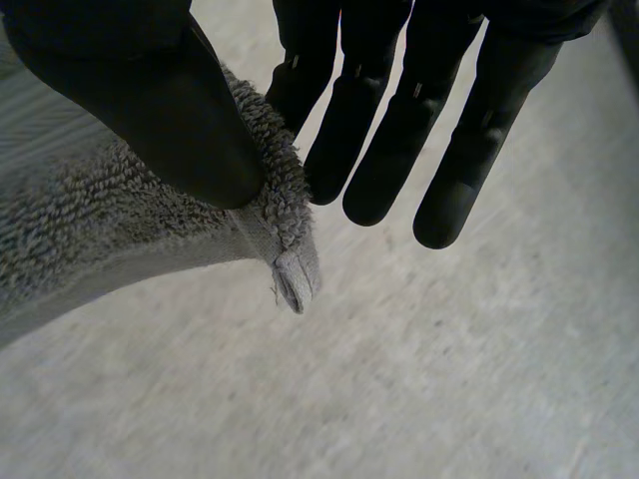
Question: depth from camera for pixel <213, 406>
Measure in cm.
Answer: 51.3 centimetres

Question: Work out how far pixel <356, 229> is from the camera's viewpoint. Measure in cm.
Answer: 63.9 centimetres

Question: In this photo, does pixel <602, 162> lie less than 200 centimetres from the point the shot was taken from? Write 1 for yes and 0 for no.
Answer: 1

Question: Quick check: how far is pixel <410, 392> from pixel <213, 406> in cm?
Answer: 32.6 centimetres

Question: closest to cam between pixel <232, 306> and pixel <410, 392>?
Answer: pixel <232, 306>

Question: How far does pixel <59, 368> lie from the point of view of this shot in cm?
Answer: 44.4 centimetres

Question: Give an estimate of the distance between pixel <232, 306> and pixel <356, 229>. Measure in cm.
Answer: 23.4 centimetres

